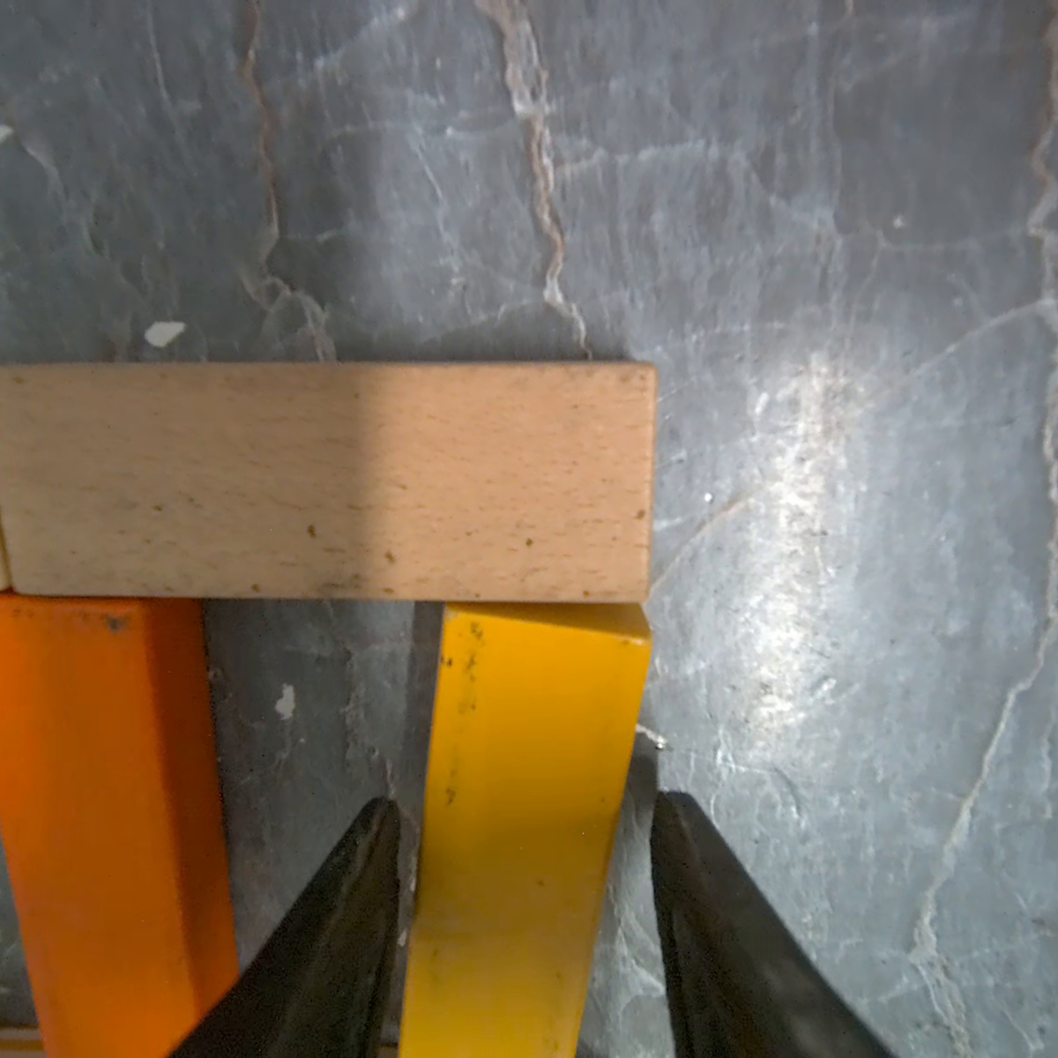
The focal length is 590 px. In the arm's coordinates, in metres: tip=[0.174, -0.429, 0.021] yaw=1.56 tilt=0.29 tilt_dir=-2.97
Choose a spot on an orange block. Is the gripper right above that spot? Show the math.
Orange block: pixel (93, 778)
Going straight down, the gripper lands at: (526, 840)
Error right in the image ≈ -0.066 m
Error up in the image ≈ 0.013 m
Image right, in the arm's axes = (cos(yaw), sin(yaw)) = (cos(1.56), sin(1.56)) = (0.011, 1.000)
Image up, in the arm's axes = (-sin(yaw), cos(yaw)) = (-1.000, 0.011)
Move = error right × image right + error up × image up = -0.066 × (0.011, 1.000) + 0.013 × (-1.000, 0.011) = (-0.014, -0.066) m
Goal = tip + move = (0.174, -0.429) + (-0.014, -0.066) = (0.160, -0.495) m
Distance to move = √((-0.014)² + (-0.066)²) = 0.067 m
Lined up (within 0.02 m)? 0.067 ≥ 0.02, so no
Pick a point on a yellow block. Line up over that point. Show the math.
Yellow block: pixel (533, 697)
Going straight down, the gripper lands at: (526, 840)
Error right in the image ≈ 0.002 m
Error up in the image ≈ 0.028 m
Image right, in the arm's axes = (cos(yaw), sin(yaw)) = (cos(1.56), sin(1.56)) = (0.011, 1.000)
Image up, in the arm's axes = (-sin(yaw), cos(yaw)) = (-1.000, 0.011)
Move = error right × image right + error up × image up = 0.002 × (0.011, 1.000) + 0.028 × (-1.000, 0.011) = (-0.028, 0.002) m
Goal = tip + move = (0.174, -0.429) + (-0.028, 0.002) = (0.146, -0.427) m
Distance to move = √((-0.028)² + 0.002²) = 0.028 m
Already lined up (within 0.02 m)? 0.028 ≥ 0.02, so no
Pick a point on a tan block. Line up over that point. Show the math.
Tan block: pixel (323, 477)
Going straight down, the gripper lands at: (526, 840)
Error right in the image ≈ -0.027 m
Error up in the image ≈ 0.057 m
Image right, in the arm's axes = (cos(yaw), sin(yaw)) = (cos(1.56), sin(1.56)) = (0.011, 1.000)
Image up, in the arm's axes = (-sin(yaw), cos(yaw)) = (-1.000, 0.011)
Move = error right × image right + error up × image up = -0.027 × (0.011, 1.000) + 0.057 × (-1.000, 0.011) = (-0.057, -0.026) m
Goal = tip + move = (0.174, -0.429) + (-0.057, -0.026) = (0.117, -0.455) m
Distance to move = √((-0.057)² + (-0.026)²) = 0.063 m
Already lined up (within 0.02 m)? 0.063 ≥ 0.02, so no
